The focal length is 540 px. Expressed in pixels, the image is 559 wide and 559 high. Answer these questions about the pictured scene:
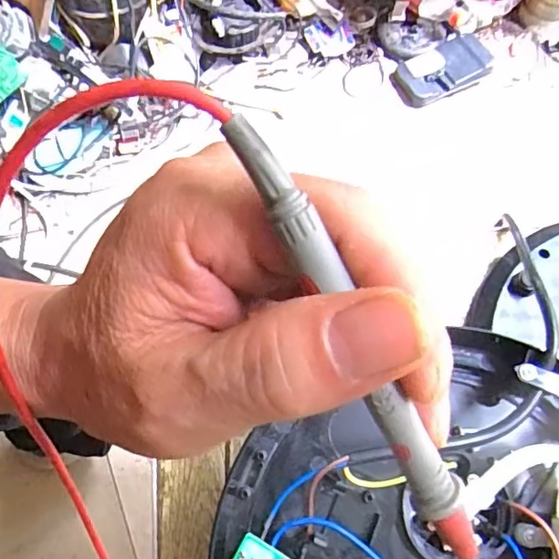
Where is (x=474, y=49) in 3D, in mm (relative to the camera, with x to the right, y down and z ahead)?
(371, -437, 1031)

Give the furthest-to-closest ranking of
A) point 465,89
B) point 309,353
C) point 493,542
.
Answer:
point 465,89
point 493,542
point 309,353

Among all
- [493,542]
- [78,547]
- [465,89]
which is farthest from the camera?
[465,89]

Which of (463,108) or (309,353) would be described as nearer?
(309,353)

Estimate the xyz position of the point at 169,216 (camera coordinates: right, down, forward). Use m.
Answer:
(-0.026, -0.015, 0.126)

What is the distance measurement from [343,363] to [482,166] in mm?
1109

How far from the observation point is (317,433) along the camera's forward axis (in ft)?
0.92

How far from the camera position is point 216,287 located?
0.13 metres

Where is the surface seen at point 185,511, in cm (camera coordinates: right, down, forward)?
(-5.1, 12.5, 29.3)

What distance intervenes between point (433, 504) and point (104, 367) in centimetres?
8.9

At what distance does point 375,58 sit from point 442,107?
16.1cm

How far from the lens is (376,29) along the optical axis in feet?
3.55

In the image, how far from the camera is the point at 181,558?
0.927ft

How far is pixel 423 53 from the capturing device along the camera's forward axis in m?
1.05

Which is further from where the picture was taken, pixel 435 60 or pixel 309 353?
pixel 435 60

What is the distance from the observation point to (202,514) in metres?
0.29

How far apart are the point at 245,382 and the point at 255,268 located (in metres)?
0.03

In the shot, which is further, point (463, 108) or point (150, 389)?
point (463, 108)

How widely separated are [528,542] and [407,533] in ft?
0.19

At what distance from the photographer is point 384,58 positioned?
3.468ft

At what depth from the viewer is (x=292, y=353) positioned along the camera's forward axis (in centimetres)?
10.6

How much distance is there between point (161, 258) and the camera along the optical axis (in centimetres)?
12.7

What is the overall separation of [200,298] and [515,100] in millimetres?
1100
